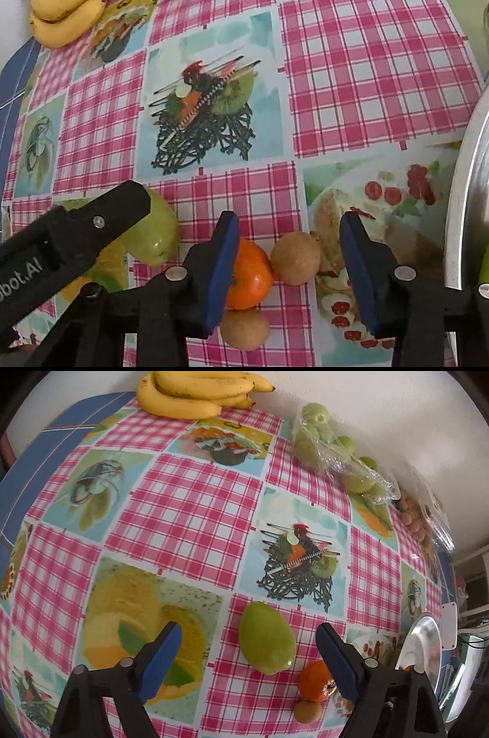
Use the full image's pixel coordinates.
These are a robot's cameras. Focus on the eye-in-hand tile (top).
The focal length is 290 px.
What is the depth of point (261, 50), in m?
0.199
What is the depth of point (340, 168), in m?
0.158
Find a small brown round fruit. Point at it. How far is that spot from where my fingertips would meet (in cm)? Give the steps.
Where the fingertips would meet: at (288, 224), depth ≈ 12.9 cm
Small brown round fruit: at (295, 258), depth ≈ 12.9 cm
Forward = object depth − fingertip depth = 12.9 − 12.9 = 0.0 cm
Right of the fingertips ≈ 0.3 cm
Down from the fingertips ≈ 1.7 cm
Distance = √(forward² + right² + down²) = √(0.0² + 0.3² + 1.7²) = 1.7 cm
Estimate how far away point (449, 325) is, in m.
0.061
